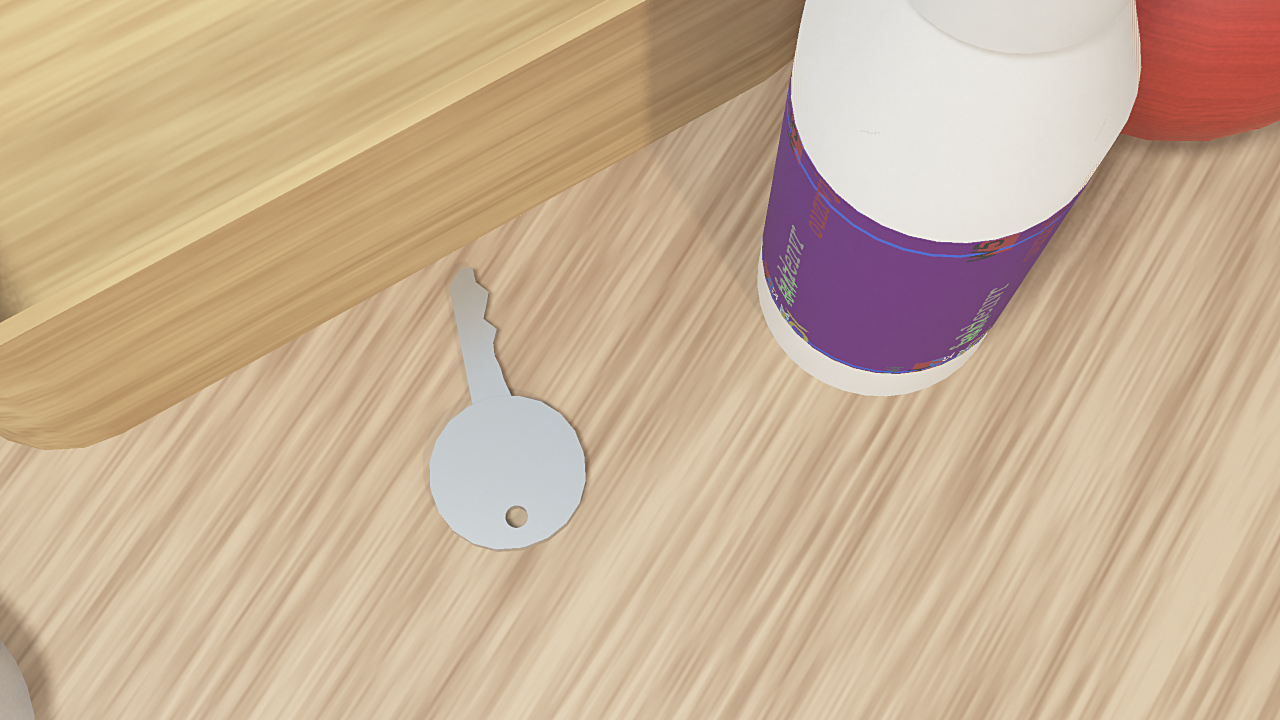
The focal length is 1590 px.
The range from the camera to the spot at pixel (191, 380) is 283 millimeters.
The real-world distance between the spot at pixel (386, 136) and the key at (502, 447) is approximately 65 millimeters.
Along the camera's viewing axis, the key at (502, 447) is 282 millimeters out.
